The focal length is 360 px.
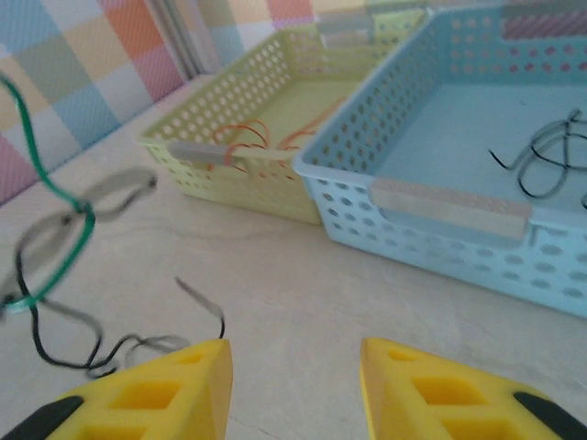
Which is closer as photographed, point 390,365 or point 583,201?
point 390,365

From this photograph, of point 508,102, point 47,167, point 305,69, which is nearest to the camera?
point 508,102

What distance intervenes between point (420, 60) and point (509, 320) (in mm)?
276

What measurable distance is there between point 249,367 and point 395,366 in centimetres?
18.4

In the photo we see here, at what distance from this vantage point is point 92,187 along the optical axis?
50.2 centimetres

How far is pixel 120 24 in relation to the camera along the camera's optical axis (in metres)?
0.67

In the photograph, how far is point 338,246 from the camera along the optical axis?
29.3 centimetres

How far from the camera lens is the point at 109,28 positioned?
0.65 metres

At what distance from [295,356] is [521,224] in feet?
0.50

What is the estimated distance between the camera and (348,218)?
0.26 metres

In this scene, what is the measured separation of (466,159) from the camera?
0.32 meters

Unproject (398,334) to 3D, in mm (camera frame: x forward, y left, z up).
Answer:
(226, -69, -71)

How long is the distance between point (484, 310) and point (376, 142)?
17.3cm

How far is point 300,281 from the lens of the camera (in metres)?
0.28

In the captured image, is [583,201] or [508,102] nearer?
[583,201]

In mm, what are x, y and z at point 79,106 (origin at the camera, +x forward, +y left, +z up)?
(646, 380, 207)

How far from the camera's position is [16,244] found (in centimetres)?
44.7

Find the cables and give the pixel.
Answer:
(54, 229)
